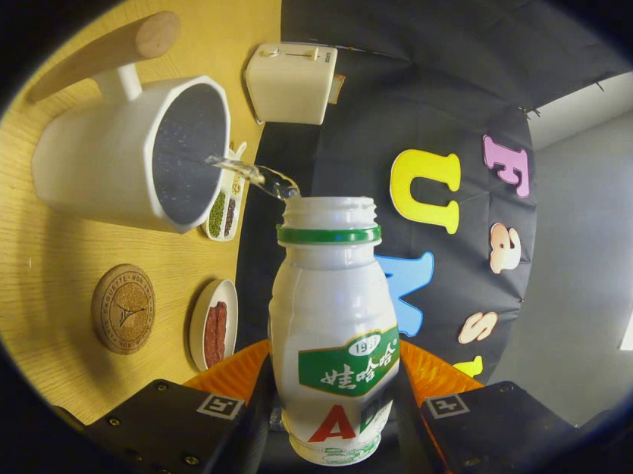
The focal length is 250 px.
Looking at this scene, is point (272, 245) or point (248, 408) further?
point (272, 245)

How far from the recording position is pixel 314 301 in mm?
85

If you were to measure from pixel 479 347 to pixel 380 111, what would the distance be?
1.297 meters

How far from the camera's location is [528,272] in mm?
901

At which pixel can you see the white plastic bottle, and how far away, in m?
(333, 338), 0.081 m

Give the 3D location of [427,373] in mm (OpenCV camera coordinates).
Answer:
(47, 70, 86)

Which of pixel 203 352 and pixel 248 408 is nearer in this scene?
pixel 248 408

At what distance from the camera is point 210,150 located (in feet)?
0.386

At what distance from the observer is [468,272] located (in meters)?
0.875

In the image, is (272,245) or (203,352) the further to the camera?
(272,245)

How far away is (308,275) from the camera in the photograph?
0.088 m

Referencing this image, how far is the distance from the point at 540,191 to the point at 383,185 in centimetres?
103.7

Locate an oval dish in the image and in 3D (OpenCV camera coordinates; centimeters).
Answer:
[214, 323], at (-15.2, 14.3, 32.3)

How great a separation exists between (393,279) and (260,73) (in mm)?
812

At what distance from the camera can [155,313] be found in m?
0.185

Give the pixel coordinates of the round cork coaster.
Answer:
[123, 309]

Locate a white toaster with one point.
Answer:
(291,82)

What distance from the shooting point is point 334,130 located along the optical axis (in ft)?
2.936

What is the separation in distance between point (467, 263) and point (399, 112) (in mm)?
810

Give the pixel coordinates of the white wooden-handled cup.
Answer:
(130, 157)

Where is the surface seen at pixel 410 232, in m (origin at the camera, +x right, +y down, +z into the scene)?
(0.347, -0.019, 0.876)

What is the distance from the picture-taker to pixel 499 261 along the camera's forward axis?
89.4 centimetres
